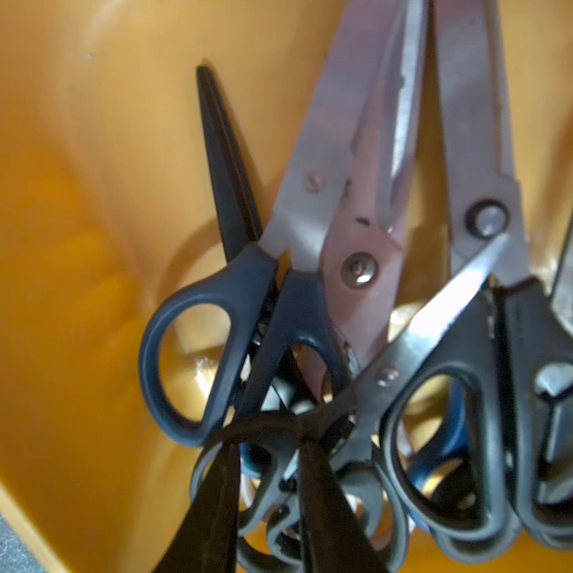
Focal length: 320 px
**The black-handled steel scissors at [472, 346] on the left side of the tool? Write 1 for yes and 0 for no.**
0

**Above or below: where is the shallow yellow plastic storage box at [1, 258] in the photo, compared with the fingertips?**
The shallow yellow plastic storage box at [1, 258] appears above the fingertips in the photo.

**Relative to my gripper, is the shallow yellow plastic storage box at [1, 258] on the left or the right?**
The shallow yellow plastic storage box at [1, 258]? left.

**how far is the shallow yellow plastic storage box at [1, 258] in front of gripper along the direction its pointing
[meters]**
It's 0.008 meters.

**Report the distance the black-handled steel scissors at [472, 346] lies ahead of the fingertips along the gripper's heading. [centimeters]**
Approximately 0.7 centimeters.

